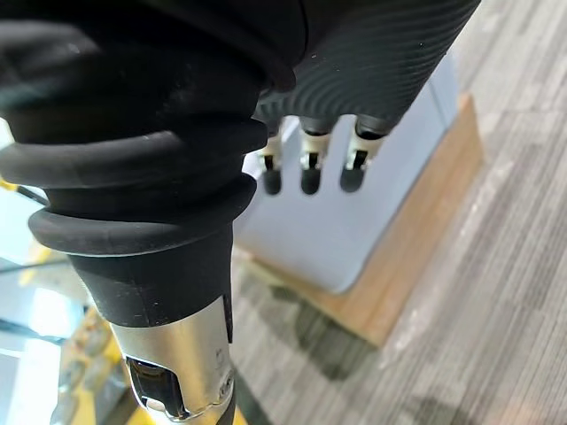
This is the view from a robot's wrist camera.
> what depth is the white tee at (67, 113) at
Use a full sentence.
I can't spot any white tee.
